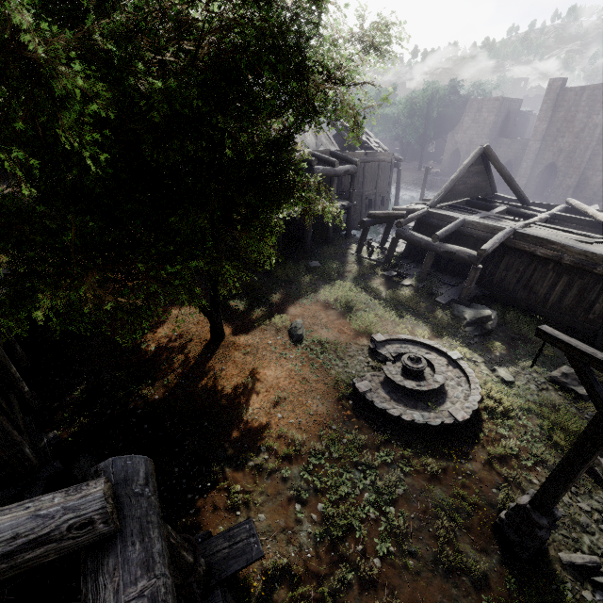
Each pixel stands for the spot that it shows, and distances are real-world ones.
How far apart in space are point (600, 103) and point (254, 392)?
43.9m

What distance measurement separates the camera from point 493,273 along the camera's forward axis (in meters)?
15.1

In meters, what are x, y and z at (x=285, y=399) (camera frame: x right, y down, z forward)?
(-0.49, 3.04, 9.41)

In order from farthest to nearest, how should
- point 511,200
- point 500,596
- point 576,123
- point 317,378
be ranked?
point 576,123
point 511,200
point 317,378
point 500,596

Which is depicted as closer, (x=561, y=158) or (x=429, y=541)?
(x=429, y=541)

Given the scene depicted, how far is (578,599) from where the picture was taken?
5.74m

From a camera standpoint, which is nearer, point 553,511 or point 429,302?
point 553,511

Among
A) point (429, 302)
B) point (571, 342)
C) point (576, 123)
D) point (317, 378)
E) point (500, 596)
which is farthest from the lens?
point (576, 123)

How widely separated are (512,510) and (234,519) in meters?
5.88

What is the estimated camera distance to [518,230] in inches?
549

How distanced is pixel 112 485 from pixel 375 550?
603 centimetres

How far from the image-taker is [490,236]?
1471 centimetres

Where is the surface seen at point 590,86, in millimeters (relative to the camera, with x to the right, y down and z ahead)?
(29423, -21935, 30719)

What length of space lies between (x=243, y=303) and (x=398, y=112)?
51997mm

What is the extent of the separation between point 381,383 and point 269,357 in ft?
13.0

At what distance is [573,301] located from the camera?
12953mm

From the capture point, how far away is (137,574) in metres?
2.10

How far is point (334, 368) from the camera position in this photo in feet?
35.0

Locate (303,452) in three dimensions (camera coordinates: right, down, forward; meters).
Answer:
(0.06, 3.98, 7.93)

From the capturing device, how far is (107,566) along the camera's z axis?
2.11 m

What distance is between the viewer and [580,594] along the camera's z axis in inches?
230

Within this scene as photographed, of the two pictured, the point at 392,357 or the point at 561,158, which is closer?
the point at 392,357

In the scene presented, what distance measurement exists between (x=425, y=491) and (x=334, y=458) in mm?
2283
